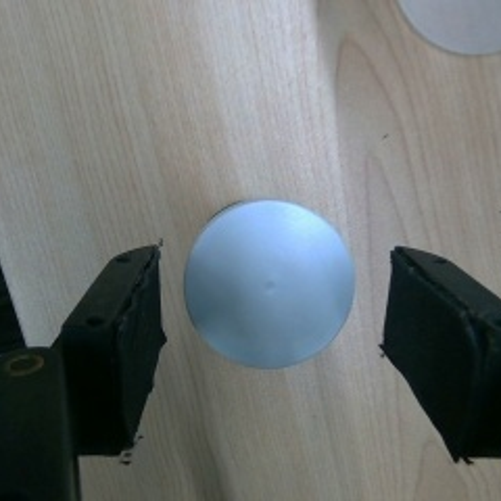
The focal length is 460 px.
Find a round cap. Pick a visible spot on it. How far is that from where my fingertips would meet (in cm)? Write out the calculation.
Where the fingertips would meet: pixel (271, 276), depth ~ 11.2 cm
Round cap: pixel (270, 274), depth ~ 10.8 cm
Forward = object depth - fingertip depth = 10.8 - 11.2 = -0.4 cm
Right of the fingertips ~ -0.1 cm
Down from the fingertips ~ -0.1 cm
Distance = sqrt(forward**2 + right**2 + down**2) = sqrt((-0.4)**2 + (-0.1)**2 + (-0.1)**2) = 0.4 cm
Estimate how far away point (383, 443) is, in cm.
16.9
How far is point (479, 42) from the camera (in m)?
0.15
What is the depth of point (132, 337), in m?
0.08
